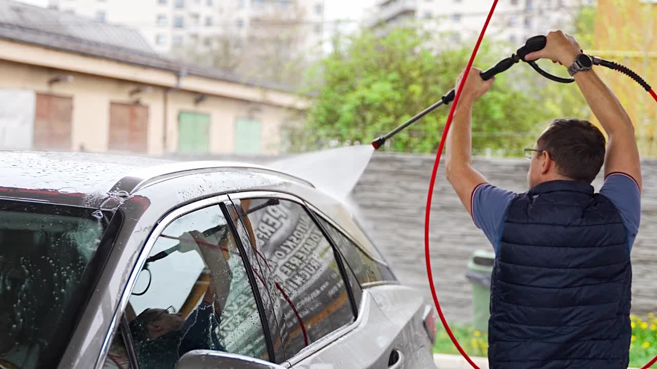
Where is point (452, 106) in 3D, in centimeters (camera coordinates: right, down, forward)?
(48, -30, 285)

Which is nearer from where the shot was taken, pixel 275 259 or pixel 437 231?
pixel 275 259

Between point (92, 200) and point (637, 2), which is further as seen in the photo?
point (637, 2)

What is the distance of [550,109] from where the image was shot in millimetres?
10594

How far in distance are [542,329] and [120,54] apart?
15455 mm

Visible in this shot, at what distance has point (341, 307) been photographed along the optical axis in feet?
8.88

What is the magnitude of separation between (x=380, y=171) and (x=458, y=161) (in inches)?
222

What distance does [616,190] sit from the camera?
2.58 meters

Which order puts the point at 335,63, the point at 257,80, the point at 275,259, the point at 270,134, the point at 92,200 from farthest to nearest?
the point at 257,80, the point at 270,134, the point at 335,63, the point at 275,259, the point at 92,200

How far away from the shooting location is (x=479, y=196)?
2.70 m

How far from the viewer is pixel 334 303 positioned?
8.77 ft

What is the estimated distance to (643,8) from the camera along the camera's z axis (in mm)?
8062

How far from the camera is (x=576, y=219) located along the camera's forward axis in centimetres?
247

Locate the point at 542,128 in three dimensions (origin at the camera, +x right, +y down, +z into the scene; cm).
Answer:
(292, -76, 1002)

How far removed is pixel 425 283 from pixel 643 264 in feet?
7.52

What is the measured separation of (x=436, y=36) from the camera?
37.0 ft

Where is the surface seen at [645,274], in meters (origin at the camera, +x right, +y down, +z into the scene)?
(3.29, 0.94, 7.62)

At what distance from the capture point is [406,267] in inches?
330

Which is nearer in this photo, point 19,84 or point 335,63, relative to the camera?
point 335,63

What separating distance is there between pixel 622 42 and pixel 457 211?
260 cm

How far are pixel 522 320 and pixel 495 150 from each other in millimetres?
7467

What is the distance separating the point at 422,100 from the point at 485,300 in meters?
3.87

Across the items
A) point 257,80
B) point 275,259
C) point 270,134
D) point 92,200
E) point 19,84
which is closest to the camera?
point 92,200
